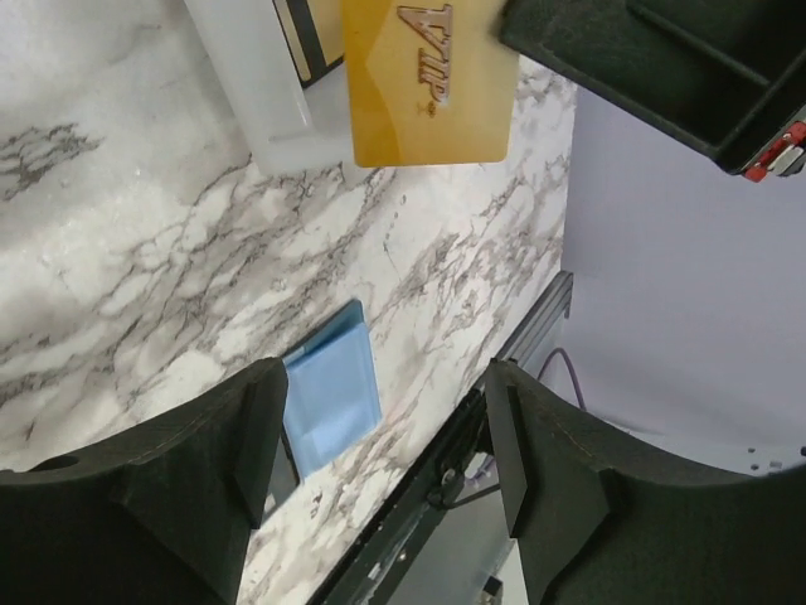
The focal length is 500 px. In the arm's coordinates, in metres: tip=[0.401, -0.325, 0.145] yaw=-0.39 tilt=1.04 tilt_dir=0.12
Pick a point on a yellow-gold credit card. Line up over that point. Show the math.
Yellow-gold credit card: pixel (432, 78)
Spot straight below the gripper: (147, 283)
Error right in the image: about 0.043 m
Error up in the image: about 0.079 m
Image right, in the arm's axes = (cos(yaw), sin(yaw)) = (cos(-0.39), sin(-0.39)) = (0.925, -0.380)
Image up, in the arm's axes = (-sin(yaw), cos(yaw)) = (0.380, 0.925)
Move = error right * image right + error up * image up = 0.043 * (0.925, -0.380) + 0.079 * (0.380, 0.925) = (0.070, 0.057) m
Goal = tip + move = (0.401, -0.325) + (0.070, 0.057) = (0.471, -0.268) m
Distance to move = sqrt(0.070^2 + 0.057^2) = 0.090 m
Already lined up (within 0.02 m)? 0.090 >= 0.02, so no
